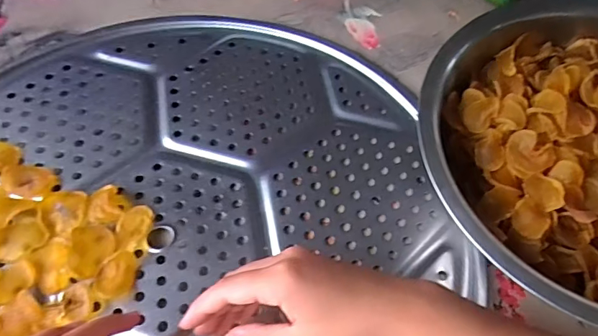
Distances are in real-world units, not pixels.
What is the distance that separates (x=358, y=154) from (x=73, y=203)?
24.1cm

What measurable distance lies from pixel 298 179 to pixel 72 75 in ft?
0.835

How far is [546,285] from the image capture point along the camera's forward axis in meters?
0.248

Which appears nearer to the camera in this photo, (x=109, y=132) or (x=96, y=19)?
(x=109, y=132)

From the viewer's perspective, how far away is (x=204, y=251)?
0.382 meters

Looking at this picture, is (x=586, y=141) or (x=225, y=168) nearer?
(x=586, y=141)

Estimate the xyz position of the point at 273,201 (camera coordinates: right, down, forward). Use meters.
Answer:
(-0.019, 0.030, 0.402)

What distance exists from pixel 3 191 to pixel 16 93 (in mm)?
111

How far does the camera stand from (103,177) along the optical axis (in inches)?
16.84

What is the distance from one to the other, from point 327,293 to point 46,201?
10.67 inches

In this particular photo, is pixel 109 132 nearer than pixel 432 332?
No

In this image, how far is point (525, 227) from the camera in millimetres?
292

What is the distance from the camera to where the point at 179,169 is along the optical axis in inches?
16.83

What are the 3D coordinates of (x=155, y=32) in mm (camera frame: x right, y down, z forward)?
(-148, -145, 525)

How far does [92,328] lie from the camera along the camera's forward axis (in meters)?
0.289

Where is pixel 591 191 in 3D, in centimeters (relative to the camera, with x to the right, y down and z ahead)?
(22.2, 1.7, 30.5)

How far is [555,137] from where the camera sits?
309 millimetres

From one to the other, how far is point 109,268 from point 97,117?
0.523 ft

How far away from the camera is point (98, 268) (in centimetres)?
37.8

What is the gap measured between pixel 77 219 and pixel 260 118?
0.174m

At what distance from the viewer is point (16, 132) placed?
18.19 inches

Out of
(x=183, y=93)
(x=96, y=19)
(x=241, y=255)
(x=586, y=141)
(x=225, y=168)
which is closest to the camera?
(x=586, y=141)

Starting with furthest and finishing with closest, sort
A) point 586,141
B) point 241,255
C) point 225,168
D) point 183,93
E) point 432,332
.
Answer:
point 183,93 > point 225,168 > point 241,255 > point 586,141 > point 432,332
